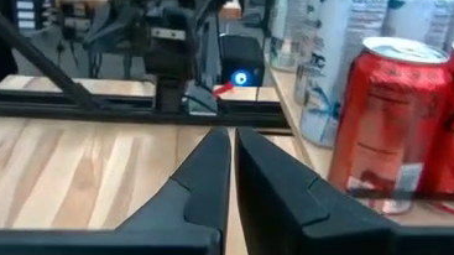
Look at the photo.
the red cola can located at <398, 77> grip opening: 6.0 cm
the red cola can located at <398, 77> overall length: 10.8 cm
